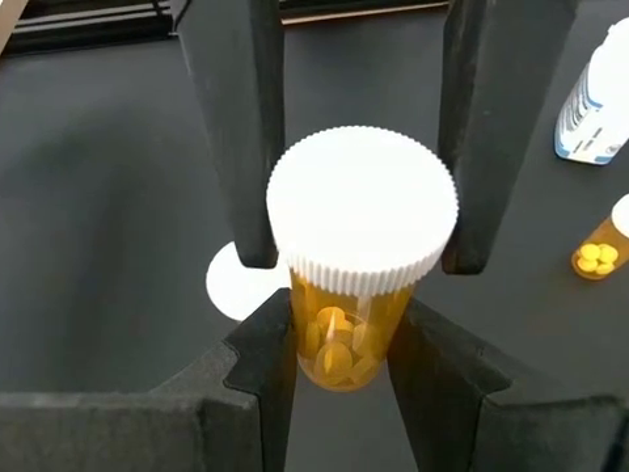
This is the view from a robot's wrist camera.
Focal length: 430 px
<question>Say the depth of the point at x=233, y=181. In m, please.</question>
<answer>I'd say 0.066m.</answer>
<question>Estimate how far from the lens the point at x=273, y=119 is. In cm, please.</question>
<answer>About 6.8cm.</answer>
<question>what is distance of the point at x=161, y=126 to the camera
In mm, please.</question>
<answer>The camera is 369mm from the point at x=161, y=126.</answer>
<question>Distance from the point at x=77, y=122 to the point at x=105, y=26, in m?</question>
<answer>Estimated: 0.116m.</answer>
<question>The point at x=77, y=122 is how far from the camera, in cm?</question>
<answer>It's 38.2cm away.</answer>
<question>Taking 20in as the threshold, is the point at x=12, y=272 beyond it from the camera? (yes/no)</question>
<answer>no</answer>
